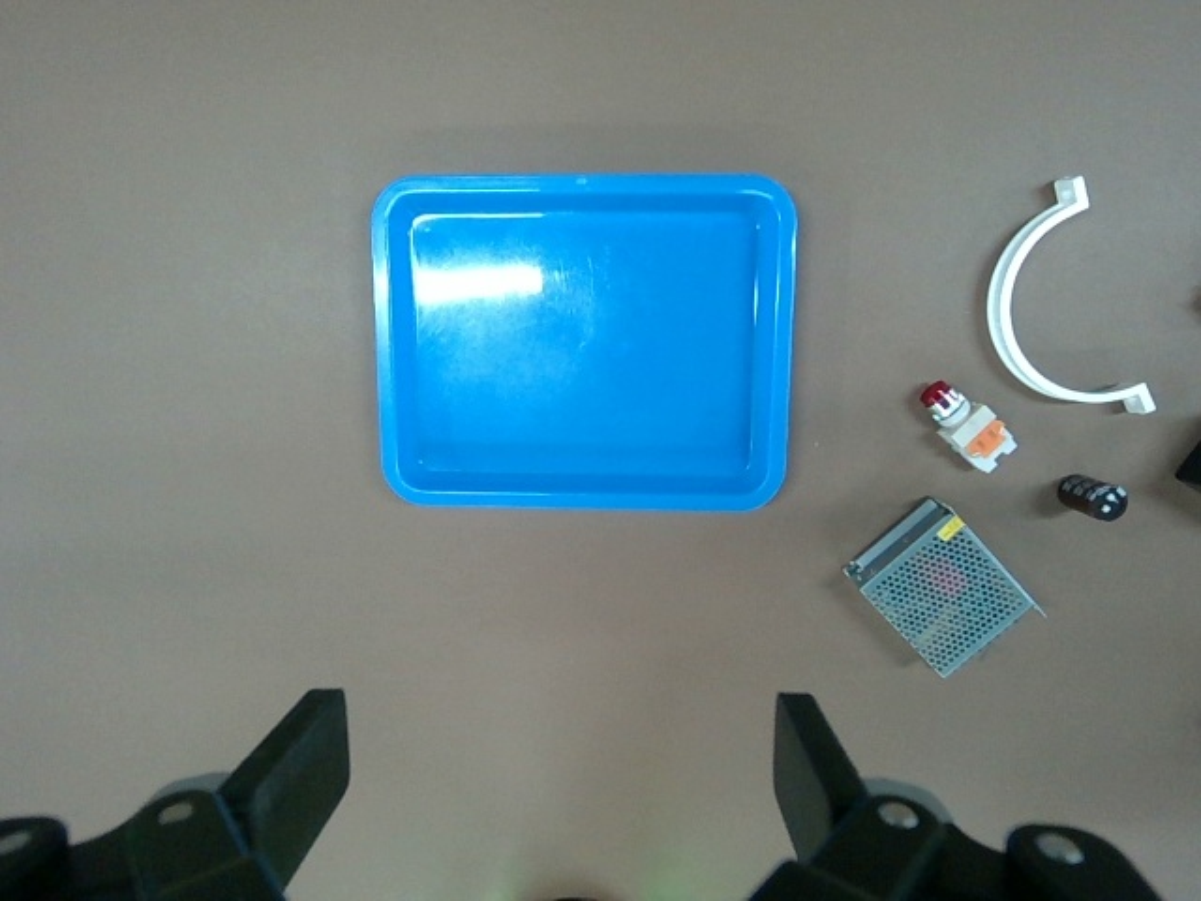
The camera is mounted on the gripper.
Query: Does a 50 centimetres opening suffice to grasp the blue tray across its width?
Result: Yes.
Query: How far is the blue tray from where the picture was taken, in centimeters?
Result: 60.7 centimetres.
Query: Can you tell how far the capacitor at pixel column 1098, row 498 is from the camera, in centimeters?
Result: 57.0 centimetres.
